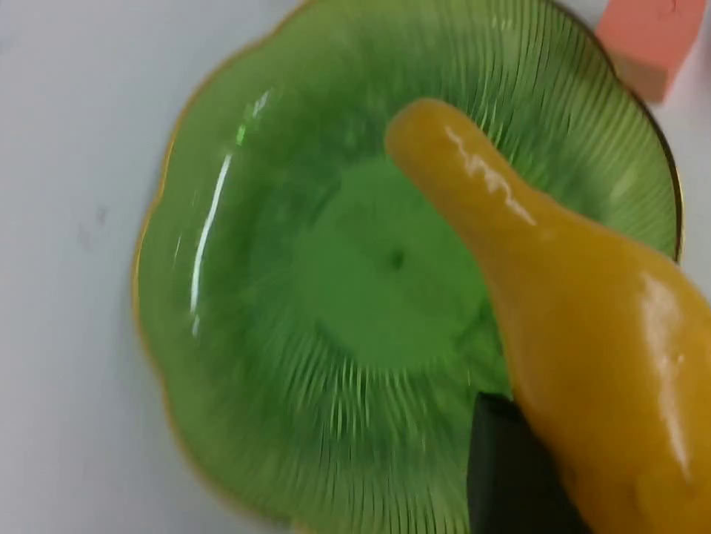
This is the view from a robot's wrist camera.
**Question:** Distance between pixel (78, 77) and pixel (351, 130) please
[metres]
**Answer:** 0.206

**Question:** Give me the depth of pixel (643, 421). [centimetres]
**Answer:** 8.5

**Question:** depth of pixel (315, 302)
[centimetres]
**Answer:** 33.9

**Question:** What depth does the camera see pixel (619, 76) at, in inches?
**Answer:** 11.0

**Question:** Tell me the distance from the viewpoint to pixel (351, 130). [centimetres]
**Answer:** 35.2

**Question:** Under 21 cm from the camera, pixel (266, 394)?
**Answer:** no

